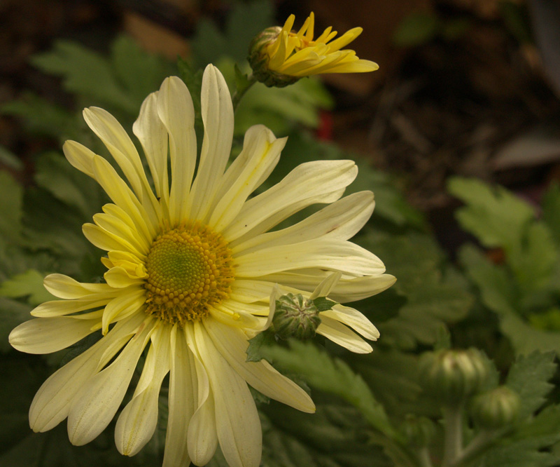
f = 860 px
Give your best guess for how wide the white-yellow petal @ (213, 141) is. Measure in cm. Leave out the unit.
=> 0.5
Give your best guess for how wide the yellow disc floret is. Measure in cm. Leave out the unit.
=> 1.8
Where along the depth axis is the closed flower bud @ (303, 53), counting from the camera? Measure in cm. Leave out the unit.
=> 15.8
What is the maximum extent of the closed flower bud @ (303, 53)? Measure in cm. Leave out the unit.
=> 2.4
